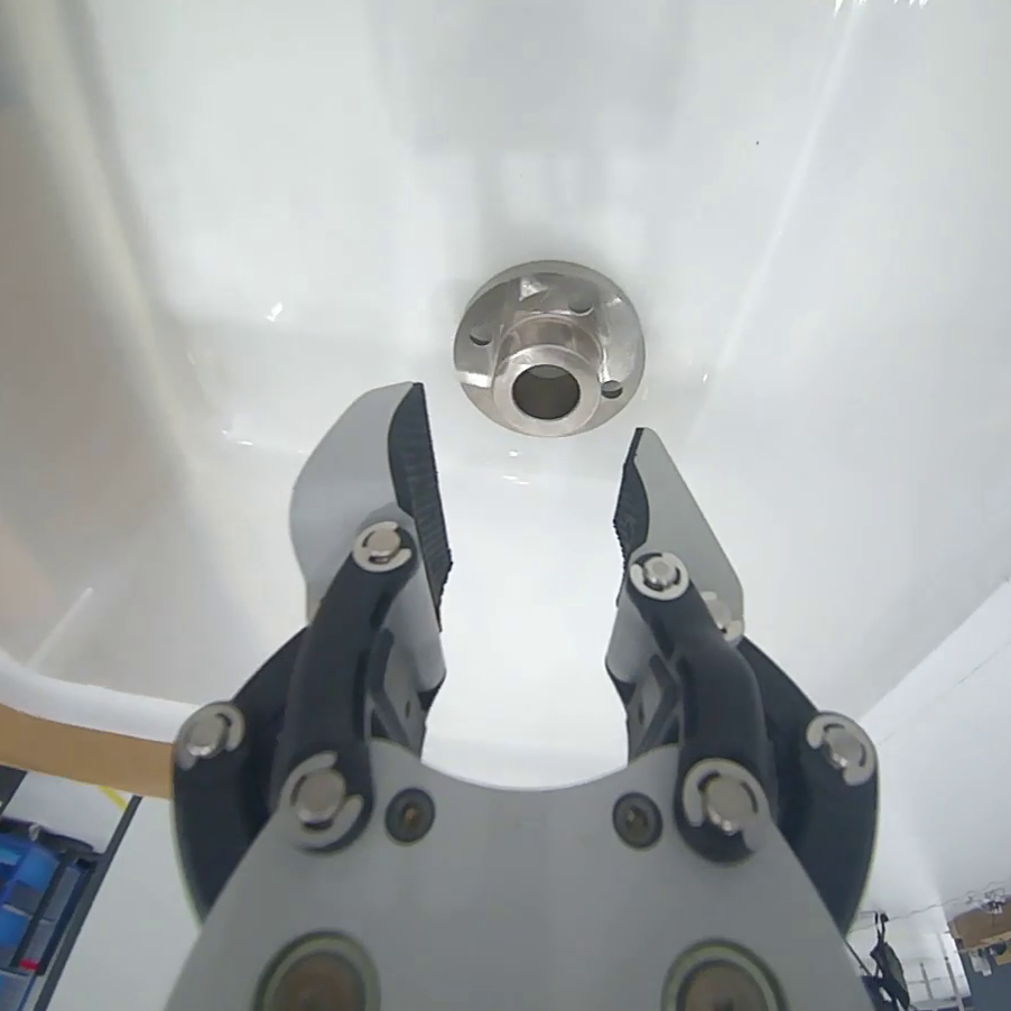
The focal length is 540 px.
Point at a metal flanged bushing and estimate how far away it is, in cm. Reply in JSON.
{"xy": [547, 339], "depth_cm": 14.0}
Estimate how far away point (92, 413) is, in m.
0.154
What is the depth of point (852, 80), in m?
0.116
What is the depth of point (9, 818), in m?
3.684
